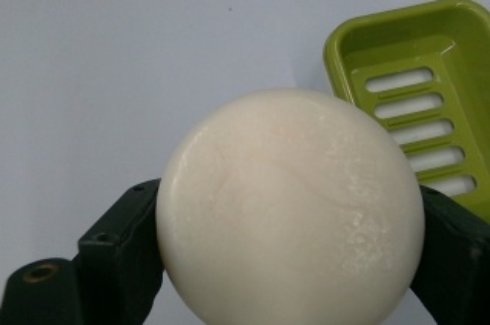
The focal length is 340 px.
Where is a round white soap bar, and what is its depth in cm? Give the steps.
Location: (291, 209)
Opposite edges: (195, 128), (384, 316)
Span in pixels = √((384 - 195)² + (316 - 128)²) = 267 px
Physical span ≈ 5.9 cm
Distance = focal length · physical span / span in pixels = 340 · 5.9 / 267 = 7.5 cm
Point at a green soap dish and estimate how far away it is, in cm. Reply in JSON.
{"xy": [420, 63], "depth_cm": 20.0}
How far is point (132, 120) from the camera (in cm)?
21.1
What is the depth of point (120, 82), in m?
0.218
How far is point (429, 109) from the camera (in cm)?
19.3
